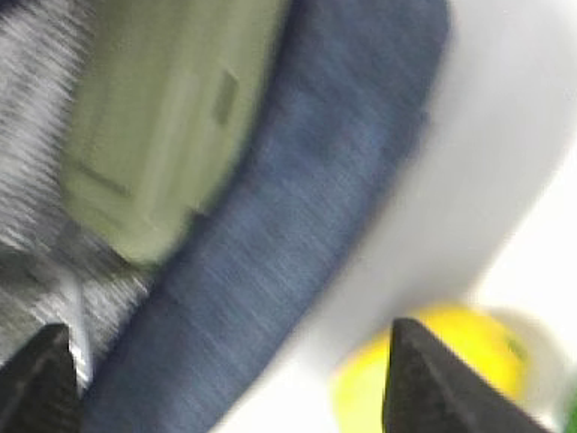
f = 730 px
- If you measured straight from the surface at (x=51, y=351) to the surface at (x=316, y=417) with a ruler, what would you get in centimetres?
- In the real scene, the surface at (x=51, y=351) and the surface at (x=316, y=417) are separated by 26.0 cm, point to point.
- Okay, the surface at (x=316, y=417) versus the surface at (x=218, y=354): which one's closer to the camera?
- Between the surface at (x=218, y=354) and the surface at (x=316, y=417), the nearer to the camera turns out to be the surface at (x=218, y=354).
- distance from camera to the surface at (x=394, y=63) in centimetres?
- Measured from the camera, the surface at (x=394, y=63) is 22.4 cm away.
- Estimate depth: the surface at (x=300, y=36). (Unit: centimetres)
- From the viewpoint of this photo, the surface at (x=300, y=36) is 20.5 cm away.
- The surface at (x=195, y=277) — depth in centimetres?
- The surface at (x=195, y=277) lies at roughly 22.6 cm from the camera.
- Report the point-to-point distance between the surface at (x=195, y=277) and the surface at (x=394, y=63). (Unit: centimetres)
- The real-world distance between the surface at (x=195, y=277) and the surface at (x=394, y=63) is approximately 8.9 cm.
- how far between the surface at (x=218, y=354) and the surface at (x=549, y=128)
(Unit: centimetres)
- In the real scene, the surface at (x=218, y=354) and the surface at (x=549, y=128) are separated by 14.5 cm, point to point.
